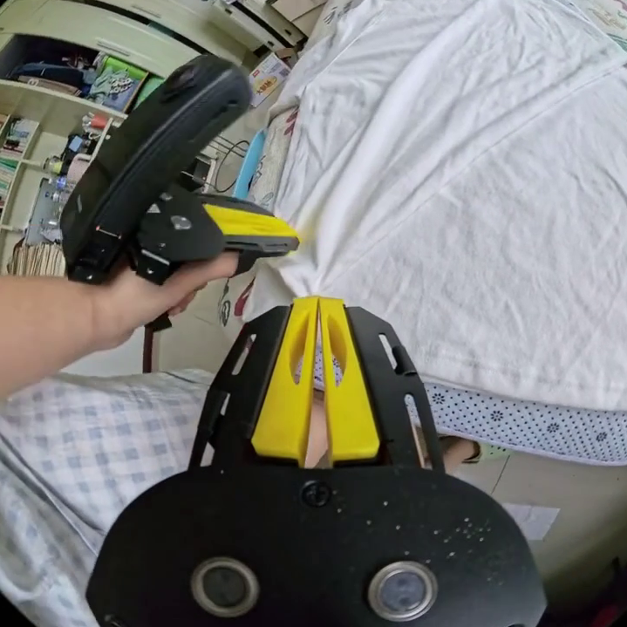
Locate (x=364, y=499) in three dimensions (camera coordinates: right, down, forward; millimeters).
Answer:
(11, 41, 44)

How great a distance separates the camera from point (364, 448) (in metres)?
0.060

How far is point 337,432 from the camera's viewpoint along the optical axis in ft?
0.211

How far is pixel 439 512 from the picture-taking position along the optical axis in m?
0.040

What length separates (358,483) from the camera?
1.86 inches

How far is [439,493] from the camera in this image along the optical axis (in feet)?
0.142

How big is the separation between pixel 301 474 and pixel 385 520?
2.2 centimetres

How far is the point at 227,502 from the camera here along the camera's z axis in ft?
0.143

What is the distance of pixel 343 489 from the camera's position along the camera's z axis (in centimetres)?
4.6

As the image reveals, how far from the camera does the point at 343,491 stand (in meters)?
0.046

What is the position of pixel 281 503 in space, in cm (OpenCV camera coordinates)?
(-0.7, 4.1, 4.4)

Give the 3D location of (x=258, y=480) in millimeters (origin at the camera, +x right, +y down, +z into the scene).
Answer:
(-13, 38, 48)

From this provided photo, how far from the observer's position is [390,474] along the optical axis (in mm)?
48
